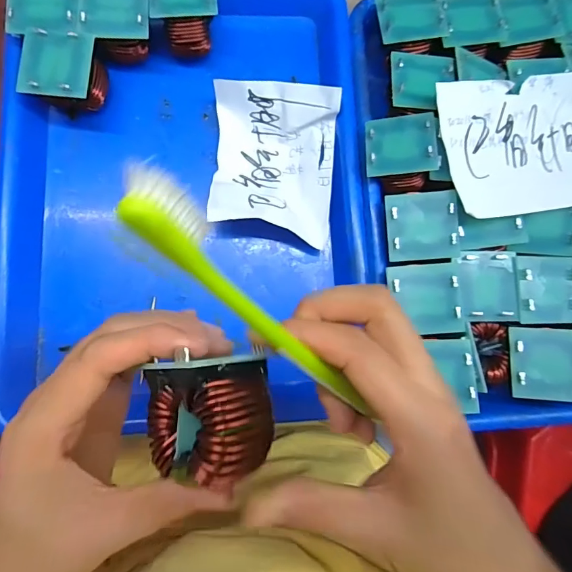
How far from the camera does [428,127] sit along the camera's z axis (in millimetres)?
268

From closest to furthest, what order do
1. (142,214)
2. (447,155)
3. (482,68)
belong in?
(142,214)
(447,155)
(482,68)

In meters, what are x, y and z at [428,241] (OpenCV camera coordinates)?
(0.095, -0.032, 0.272)

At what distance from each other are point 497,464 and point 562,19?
0.58 metres

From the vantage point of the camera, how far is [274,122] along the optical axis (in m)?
0.30

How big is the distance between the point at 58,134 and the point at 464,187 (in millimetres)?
297

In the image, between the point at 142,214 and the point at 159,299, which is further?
the point at 159,299

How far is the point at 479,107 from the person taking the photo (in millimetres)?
266

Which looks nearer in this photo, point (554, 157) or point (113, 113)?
point (554, 157)

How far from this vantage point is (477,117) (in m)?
0.27

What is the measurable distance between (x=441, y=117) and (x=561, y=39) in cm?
13.0

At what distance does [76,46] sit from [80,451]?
252 millimetres

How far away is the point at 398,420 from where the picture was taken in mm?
148

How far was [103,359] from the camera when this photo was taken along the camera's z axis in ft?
0.49

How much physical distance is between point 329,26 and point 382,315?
0.27 metres

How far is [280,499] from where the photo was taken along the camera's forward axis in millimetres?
142

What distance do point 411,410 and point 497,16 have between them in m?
0.30

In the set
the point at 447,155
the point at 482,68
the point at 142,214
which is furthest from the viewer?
the point at 482,68

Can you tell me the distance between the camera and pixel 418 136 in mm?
270

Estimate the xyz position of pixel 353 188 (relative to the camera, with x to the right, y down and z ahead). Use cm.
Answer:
(4.9, -7.3, 29.1)

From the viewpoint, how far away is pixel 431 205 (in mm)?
269

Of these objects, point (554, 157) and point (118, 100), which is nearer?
point (554, 157)

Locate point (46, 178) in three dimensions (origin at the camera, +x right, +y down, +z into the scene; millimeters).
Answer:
(-177, -82, 297)
